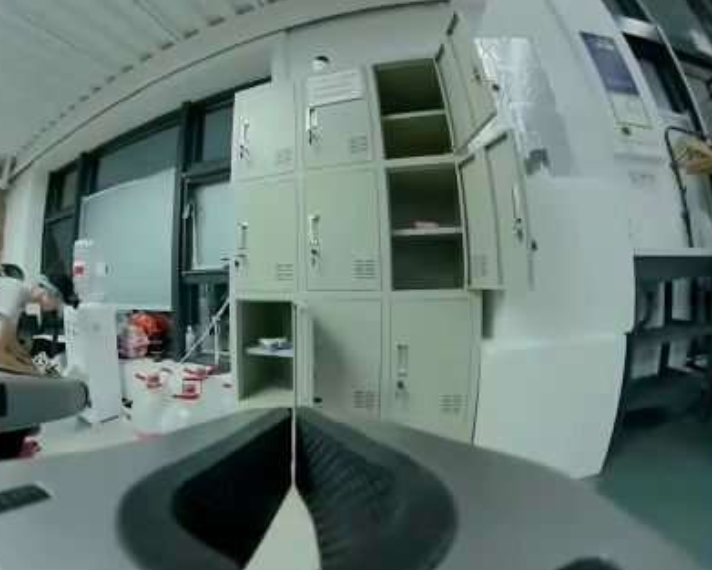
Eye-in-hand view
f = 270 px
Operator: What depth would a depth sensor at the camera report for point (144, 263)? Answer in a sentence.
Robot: It's roughly 200 cm from the lens.
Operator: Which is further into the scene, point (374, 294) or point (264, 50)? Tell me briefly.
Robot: Point (264, 50), by depth.
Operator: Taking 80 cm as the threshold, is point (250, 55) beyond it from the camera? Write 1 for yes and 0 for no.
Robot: 1
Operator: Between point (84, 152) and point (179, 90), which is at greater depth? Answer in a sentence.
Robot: Point (84, 152), it's more distant.
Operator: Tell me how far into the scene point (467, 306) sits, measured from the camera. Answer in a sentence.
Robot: I'd estimate 91 cm.
